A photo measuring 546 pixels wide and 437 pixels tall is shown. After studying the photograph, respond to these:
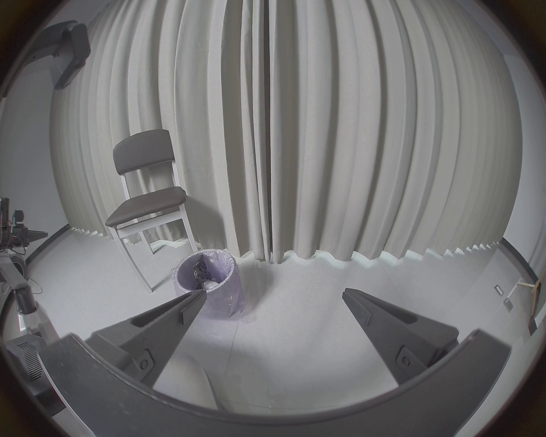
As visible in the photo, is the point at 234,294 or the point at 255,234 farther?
the point at 255,234

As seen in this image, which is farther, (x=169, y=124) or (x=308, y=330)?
(x=169, y=124)

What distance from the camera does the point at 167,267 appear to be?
784mm

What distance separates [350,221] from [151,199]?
3.242ft

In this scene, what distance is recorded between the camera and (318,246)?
87.1cm

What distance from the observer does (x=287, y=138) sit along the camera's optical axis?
56.5cm

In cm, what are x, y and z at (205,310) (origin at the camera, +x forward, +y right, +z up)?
(43.4, -23.5, -32.0)

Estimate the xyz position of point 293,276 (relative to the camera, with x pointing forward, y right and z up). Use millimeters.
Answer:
(757, 111, -312)

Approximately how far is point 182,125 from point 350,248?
1056 millimetres

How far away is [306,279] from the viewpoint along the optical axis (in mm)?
736

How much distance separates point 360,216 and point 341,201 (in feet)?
0.411

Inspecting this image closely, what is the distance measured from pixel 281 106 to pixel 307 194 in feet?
1.288

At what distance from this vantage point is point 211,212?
785 millimetres

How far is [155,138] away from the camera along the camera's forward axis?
647 mm

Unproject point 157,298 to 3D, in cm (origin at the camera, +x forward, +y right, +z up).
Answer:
(58.2, -59.5, -41.0)

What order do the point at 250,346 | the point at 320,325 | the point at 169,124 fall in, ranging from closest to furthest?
the point at 250,346 → the point at 320,325 → the point at 169,124

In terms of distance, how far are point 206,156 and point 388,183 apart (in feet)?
2.926

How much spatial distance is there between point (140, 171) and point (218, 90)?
0.749 meters

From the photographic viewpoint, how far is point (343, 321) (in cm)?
50.4

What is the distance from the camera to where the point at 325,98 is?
18.39 inches

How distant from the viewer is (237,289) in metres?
0.501

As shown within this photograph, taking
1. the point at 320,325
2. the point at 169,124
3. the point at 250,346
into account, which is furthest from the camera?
the point at 169,124

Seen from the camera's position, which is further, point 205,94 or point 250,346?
point 205,94
